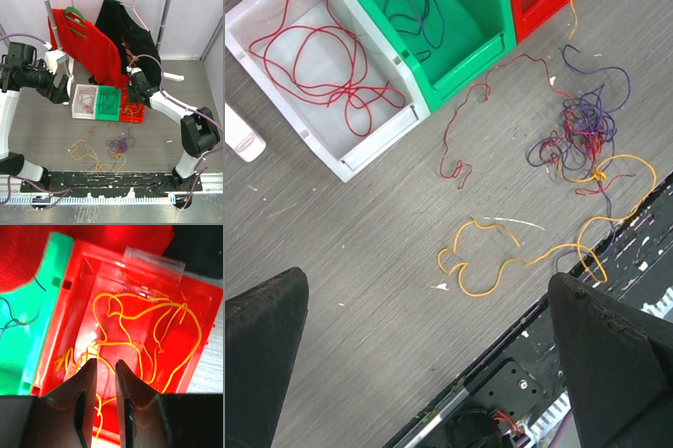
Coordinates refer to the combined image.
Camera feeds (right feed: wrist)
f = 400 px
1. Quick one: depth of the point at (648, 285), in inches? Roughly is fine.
21
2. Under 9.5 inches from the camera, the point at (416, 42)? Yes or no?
no
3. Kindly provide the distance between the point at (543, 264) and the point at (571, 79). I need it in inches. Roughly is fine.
9
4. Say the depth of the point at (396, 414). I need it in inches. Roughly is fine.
20
